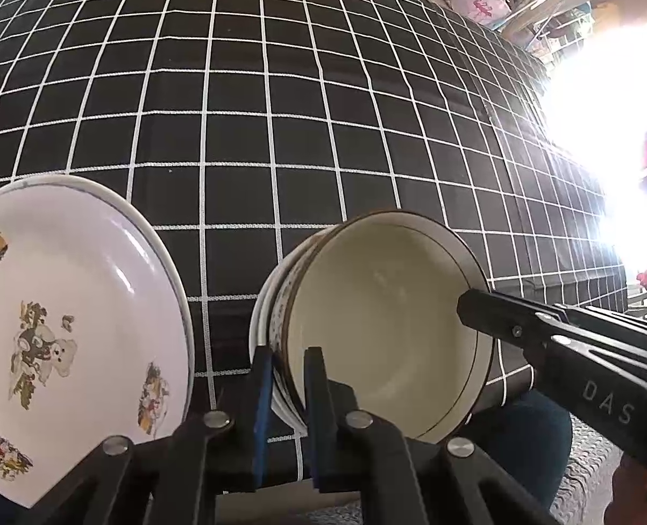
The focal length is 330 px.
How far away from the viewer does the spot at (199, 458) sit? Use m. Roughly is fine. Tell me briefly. The range from the camera to the spot at (199, 458) is 0.06 meters.
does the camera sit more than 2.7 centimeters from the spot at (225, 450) Yes
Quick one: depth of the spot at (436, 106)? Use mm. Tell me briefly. The estimated depth of the spot at (436, 106) from the camera is 319 millimeters.
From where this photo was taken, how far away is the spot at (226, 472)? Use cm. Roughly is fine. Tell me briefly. The range from the camera to the spot at (226, 472) is 6 centimeters.
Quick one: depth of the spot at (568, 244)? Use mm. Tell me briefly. The camera is separated from the spot at (568, 244) by 372 millimeters.
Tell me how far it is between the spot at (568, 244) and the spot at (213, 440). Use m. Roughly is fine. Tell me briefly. Straight-line distance, the spot at (568, 244) to the spot at (213, 440): 0.49 meters.
